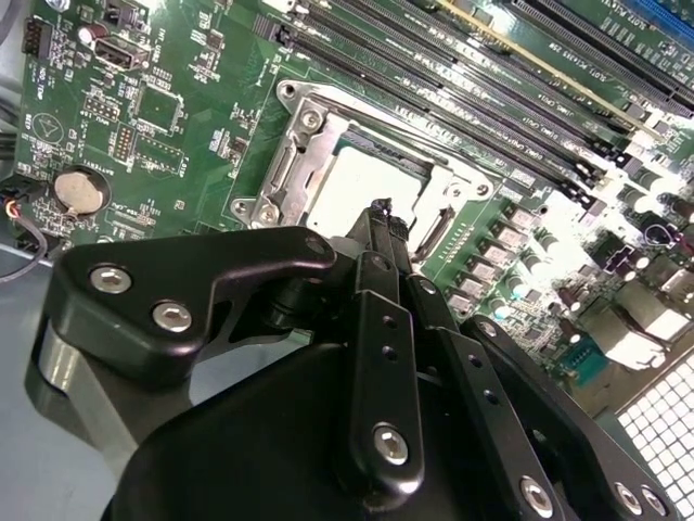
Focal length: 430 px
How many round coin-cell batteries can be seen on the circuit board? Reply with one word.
One
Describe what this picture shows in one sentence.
A black robotic gripper reaches over a green computer motherboard, with its tips near the metal-framed processor socket.
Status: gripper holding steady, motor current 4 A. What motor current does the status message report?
4 A
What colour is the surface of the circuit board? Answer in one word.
Green
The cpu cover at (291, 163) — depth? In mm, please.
Its depth is about 180mm.
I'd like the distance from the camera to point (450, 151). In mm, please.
Close to 182mm.
